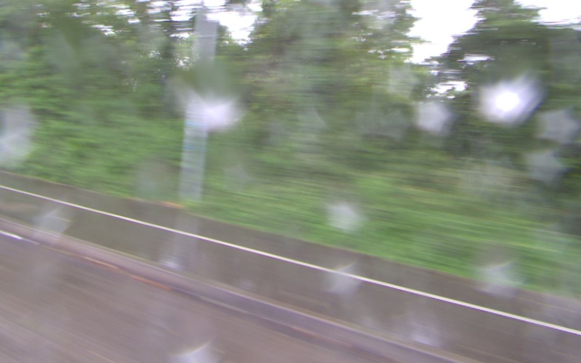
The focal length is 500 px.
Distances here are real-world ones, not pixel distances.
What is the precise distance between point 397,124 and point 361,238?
5623 mm

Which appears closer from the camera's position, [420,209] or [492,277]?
[492,277]

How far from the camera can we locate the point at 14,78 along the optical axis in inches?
541

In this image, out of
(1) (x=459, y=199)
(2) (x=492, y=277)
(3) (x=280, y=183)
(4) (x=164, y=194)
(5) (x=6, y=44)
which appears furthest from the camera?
(5) (x=6, y=44)

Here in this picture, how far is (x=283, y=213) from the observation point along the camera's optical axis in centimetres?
908

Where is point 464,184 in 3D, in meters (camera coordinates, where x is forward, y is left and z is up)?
(8.96, -3.10, -0.05)

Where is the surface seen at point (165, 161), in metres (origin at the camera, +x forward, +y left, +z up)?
(11.68, 2.93, 0.44)

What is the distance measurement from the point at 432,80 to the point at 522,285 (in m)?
7.30

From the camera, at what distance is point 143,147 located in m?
11.7

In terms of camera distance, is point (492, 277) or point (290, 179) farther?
point (290, 179)

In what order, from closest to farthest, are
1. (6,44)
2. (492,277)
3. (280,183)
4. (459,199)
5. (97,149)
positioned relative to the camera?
(492,277) < (459,199) < (280,183) < (97,149) < (6,44)

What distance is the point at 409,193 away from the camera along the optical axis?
362 inches

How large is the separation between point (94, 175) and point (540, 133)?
9580 millimetres

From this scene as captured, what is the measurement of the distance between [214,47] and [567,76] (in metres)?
8.95

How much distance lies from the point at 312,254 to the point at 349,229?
0.83 meters

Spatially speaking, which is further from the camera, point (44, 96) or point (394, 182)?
point (44, 96)

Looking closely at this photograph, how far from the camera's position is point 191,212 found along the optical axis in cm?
1008

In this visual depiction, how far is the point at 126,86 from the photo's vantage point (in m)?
18.9

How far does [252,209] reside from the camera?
31.3 ft

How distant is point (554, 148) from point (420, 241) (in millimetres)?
3597

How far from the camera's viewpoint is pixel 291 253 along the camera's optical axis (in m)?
8.79

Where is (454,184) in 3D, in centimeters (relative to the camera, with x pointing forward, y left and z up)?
(858, -279, -4)

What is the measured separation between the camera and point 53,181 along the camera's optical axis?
12310 millimetres
